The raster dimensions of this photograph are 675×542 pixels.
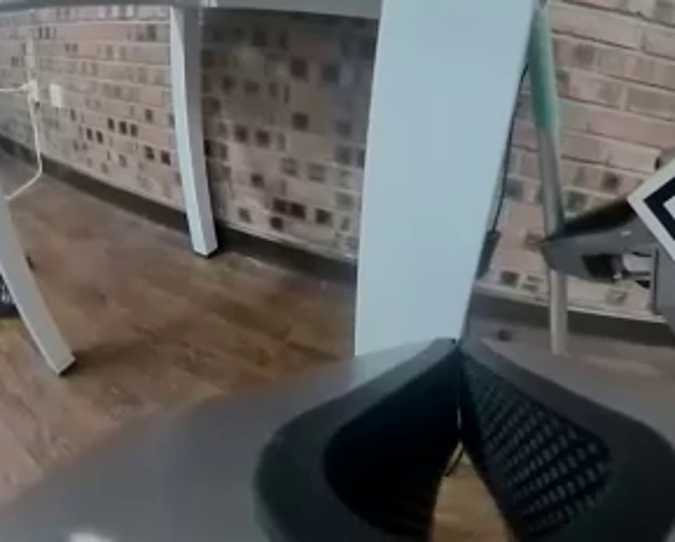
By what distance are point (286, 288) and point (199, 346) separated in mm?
270

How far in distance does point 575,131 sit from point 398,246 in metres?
0.638

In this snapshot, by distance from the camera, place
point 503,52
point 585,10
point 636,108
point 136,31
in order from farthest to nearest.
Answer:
point 136,31 > point 636,108 > point 585,10 > point 503,52

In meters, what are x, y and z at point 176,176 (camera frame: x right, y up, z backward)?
(-0.506, 0.264, -1.080)

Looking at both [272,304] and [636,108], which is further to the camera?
[272,304]

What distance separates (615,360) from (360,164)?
80.6cm

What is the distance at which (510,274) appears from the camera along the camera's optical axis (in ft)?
2.576

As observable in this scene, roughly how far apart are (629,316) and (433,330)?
0.876m

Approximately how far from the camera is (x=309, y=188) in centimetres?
88.3

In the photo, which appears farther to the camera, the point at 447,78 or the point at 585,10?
the point at 585,10

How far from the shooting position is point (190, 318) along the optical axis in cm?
91.1

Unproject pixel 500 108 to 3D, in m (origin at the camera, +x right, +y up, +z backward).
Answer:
(0.050, 0.050, -0.092)

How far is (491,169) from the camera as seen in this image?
0.105 metres

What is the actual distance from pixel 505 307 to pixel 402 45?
2.806 feet

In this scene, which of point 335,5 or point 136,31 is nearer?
point 335,5

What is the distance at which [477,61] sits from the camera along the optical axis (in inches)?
3.44

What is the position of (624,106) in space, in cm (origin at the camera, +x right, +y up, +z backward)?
(53.8, 29.2, -46.3)

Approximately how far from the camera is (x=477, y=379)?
0.330ft

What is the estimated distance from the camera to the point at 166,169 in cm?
108.3

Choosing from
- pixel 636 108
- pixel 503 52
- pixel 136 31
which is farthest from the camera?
pixel 136 31

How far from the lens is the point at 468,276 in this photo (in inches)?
5.27

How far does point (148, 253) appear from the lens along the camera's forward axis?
1.106 metres

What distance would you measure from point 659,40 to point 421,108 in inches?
27.43
